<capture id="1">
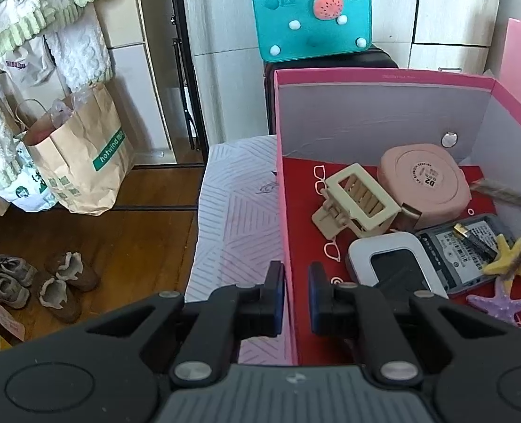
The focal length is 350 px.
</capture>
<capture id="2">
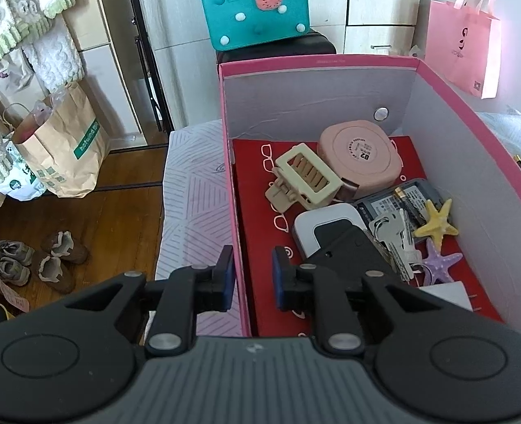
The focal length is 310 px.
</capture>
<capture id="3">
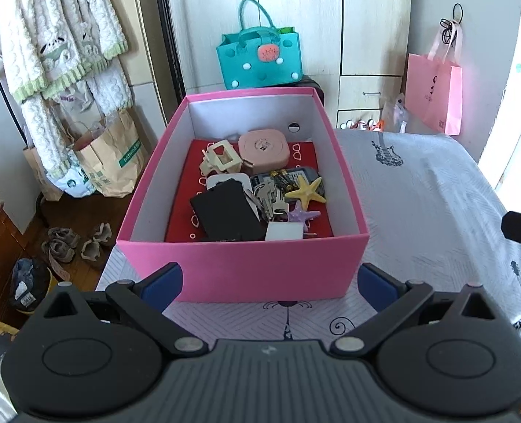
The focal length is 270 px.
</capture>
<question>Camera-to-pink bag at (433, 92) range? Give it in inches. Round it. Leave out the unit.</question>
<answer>31</answer>
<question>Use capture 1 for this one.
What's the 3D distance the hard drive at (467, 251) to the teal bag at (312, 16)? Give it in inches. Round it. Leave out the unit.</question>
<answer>28</answer>
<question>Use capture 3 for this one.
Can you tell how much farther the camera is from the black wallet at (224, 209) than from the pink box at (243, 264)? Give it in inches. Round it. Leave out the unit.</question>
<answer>4</answer>
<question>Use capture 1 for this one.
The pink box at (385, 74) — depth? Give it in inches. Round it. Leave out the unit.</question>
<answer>10</answer>
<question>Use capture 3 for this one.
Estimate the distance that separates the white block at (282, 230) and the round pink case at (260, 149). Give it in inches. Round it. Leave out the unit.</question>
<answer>6</answer>
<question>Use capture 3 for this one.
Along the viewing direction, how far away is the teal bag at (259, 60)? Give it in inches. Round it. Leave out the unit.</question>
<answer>34</answer>
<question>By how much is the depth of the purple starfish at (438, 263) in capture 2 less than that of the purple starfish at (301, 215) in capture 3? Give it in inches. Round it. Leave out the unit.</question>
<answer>4</answer>
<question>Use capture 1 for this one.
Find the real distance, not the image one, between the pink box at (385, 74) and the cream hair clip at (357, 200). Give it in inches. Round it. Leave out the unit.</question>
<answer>4</answer>
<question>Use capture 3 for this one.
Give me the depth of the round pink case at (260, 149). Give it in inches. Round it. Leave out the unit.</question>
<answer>15</answer>
